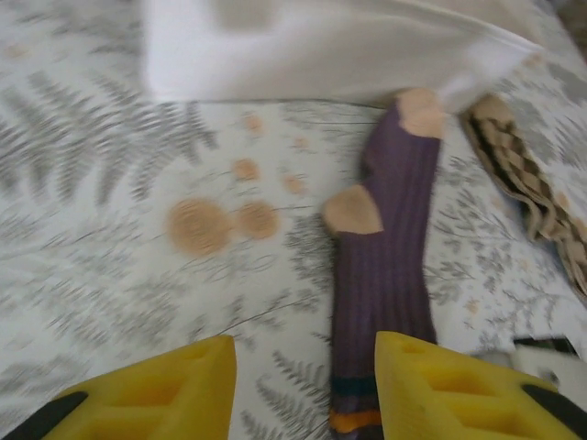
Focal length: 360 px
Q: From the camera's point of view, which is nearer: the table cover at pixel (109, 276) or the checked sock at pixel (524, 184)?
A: the table cover
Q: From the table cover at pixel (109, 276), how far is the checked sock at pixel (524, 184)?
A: 39.5 centimeters
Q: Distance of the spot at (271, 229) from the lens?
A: 25.1 centimeters
